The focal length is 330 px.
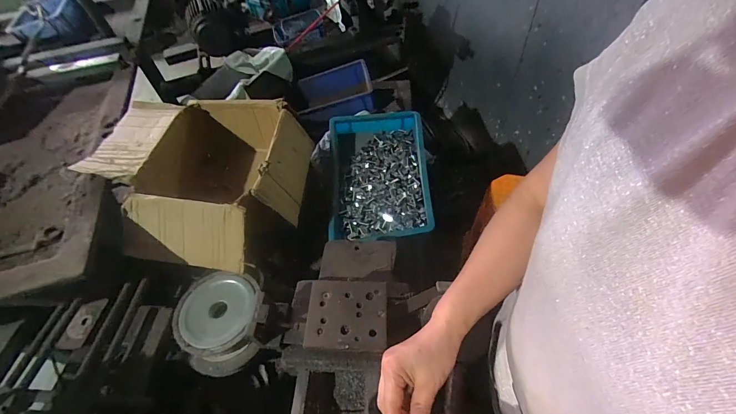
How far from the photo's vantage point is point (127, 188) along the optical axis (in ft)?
2.181

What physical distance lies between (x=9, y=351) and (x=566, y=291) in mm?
934

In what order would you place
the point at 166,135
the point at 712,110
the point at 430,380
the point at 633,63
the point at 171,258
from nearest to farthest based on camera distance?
the point at 712,110, the point at 633,63, the point at 430,380, the point at 171,258, the point at 166,135

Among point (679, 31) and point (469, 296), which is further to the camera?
point (469, 296)

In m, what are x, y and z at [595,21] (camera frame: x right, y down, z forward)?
(0.700, -0.569, 1.007)

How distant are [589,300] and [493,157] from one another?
4.990 ft

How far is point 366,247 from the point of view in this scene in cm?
61.7

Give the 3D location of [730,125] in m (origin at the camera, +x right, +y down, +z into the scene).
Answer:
(0.178, -0.040, 0.161)

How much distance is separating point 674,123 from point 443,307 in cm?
25.8

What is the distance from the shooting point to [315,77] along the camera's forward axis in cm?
114.9

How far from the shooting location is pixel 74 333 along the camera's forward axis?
66.6 centimetres

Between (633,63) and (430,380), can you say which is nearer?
(633,63)

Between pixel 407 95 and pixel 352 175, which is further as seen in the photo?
pixel 407 95

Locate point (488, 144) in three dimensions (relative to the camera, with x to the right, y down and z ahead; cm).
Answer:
(60.5, -31.5, 165.0)

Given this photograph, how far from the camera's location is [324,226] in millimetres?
829

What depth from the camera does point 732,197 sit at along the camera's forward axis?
15.7cm

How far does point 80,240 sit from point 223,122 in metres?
0.426

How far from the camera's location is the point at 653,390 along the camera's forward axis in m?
0.161

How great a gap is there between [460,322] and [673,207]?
0.736ft

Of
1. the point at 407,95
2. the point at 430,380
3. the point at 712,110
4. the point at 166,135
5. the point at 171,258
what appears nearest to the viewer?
the point at 712,110

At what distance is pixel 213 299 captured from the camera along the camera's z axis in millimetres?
633

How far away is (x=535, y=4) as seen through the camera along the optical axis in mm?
1119

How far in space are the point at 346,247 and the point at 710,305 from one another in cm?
50.2
